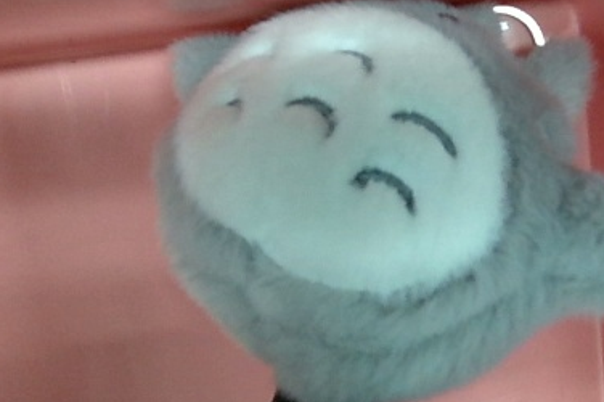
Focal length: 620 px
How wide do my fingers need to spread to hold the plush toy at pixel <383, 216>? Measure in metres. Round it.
It measures about 0.08 m.
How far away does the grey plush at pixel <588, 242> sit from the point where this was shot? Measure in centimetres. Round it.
Somewhere near 11 cm.
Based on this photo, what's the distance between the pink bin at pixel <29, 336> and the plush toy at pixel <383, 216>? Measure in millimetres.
Roughly 140 mm in a straight line.
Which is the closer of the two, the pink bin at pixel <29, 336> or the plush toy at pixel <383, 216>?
The plush toy is nearer.
